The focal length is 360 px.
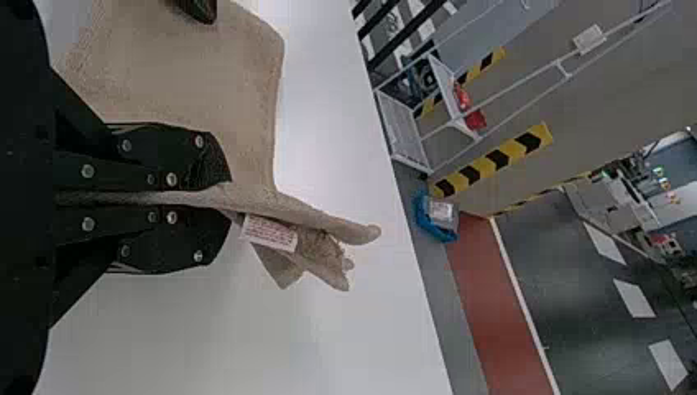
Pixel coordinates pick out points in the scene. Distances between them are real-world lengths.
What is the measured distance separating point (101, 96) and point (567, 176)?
8.803 ft

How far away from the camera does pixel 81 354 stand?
8.11 inches

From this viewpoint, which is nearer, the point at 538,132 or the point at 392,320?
the point at 392,320

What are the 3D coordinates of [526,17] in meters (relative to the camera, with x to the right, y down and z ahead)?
(1.057, -1.091, 2.162)

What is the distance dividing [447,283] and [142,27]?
201.1cm

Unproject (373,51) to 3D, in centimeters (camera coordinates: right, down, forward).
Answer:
(15.8, -113.2, 279.8)

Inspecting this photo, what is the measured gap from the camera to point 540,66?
2.031 meters

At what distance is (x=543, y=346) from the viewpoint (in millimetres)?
2598

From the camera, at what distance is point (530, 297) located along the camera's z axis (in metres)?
2.839

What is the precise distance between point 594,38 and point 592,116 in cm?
39.5

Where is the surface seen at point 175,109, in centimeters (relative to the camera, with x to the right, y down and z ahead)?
(-15.9, -7.7, 31.6)

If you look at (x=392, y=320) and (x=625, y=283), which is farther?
(x=625, y=283)

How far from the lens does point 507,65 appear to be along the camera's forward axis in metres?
2.183

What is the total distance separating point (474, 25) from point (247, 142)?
253.9 cm

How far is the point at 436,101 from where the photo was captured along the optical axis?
8.266 feet

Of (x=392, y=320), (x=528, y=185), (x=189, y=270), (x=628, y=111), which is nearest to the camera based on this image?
(x=189, y=270)

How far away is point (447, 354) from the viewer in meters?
1.771

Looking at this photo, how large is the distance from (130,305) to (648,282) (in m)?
10.213

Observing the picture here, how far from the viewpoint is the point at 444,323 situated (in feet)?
6.135

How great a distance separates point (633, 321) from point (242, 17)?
21.541 feet

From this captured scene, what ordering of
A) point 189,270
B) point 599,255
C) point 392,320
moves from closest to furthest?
point 189,270
point 392,320
point 599,255

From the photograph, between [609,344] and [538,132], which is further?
[609,344]

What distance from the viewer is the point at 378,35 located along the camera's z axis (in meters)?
3.053
